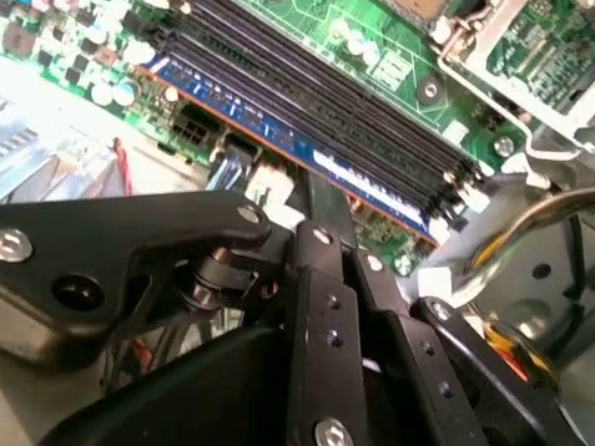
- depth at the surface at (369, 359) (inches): 4.0
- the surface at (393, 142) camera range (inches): 8.3
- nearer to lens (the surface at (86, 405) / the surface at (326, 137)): surface at (86, 405)
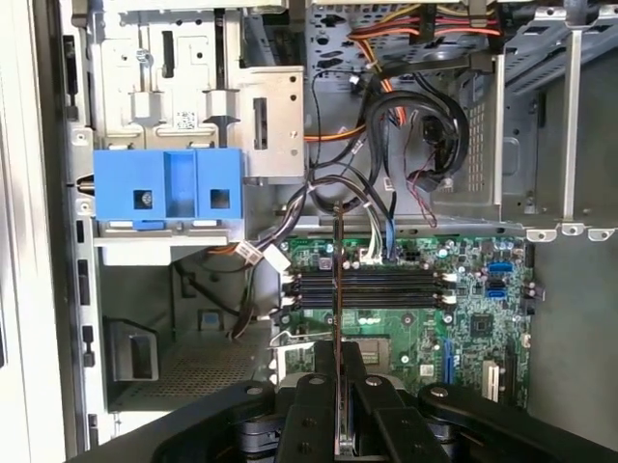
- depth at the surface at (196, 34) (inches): 8.2
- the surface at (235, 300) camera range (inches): 14.9
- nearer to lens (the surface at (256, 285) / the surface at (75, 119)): surface at (75, 119)
